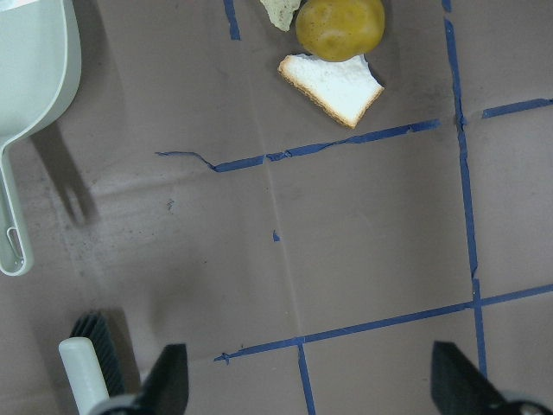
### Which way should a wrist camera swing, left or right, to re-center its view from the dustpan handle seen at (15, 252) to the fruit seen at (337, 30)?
right

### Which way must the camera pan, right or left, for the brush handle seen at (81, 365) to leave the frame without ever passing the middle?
right

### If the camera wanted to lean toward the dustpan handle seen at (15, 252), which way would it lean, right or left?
left

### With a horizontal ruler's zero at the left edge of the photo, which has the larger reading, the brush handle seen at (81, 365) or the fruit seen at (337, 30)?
the fruit

